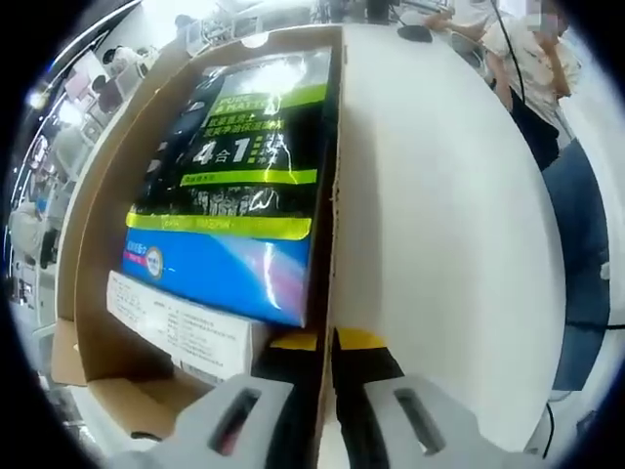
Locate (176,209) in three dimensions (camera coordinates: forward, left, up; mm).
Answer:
(88, 76, 14)

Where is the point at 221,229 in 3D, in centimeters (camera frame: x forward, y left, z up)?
(8.3, 4.4, 0.3)

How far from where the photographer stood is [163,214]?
0.088 meters

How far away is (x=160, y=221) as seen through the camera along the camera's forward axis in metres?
0.088

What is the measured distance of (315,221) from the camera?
0.269ft

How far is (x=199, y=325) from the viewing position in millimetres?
66

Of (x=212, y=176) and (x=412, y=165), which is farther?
(x=412, y=165)

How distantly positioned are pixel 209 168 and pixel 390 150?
138 mm

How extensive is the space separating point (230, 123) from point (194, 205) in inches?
2.13

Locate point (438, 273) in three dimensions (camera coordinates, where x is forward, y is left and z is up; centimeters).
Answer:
(12.5, -8.0, -2.5)

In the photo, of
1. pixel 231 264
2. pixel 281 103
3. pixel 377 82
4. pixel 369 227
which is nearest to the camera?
pixel 231 264

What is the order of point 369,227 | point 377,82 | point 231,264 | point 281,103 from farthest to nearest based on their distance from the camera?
point 377,82 > point 369,227 > point 281,103 > point 231,264

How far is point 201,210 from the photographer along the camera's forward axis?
0.282 feet

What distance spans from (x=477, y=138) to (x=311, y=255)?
22.1 cm

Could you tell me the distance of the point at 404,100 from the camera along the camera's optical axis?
0.178 metres

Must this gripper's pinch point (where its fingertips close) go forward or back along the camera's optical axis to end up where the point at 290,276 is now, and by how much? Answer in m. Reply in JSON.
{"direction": "back", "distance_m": 0.047}

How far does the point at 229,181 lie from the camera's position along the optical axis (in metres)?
0.088

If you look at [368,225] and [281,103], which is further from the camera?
[368,225]

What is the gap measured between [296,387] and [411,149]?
0.598ft

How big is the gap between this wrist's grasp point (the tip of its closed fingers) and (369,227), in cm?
6.8

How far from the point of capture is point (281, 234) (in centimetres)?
8.0

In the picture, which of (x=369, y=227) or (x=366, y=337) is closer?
(x=366, y=337)

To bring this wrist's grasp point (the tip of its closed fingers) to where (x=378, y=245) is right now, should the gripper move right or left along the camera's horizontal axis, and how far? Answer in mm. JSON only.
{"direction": "right", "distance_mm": 40}

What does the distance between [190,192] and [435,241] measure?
0.156m

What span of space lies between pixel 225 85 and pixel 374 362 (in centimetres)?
19.6

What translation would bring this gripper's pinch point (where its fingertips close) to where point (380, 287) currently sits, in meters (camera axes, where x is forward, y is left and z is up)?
(0.002, -0.040, 0.018)

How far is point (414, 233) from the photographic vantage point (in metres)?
0.135
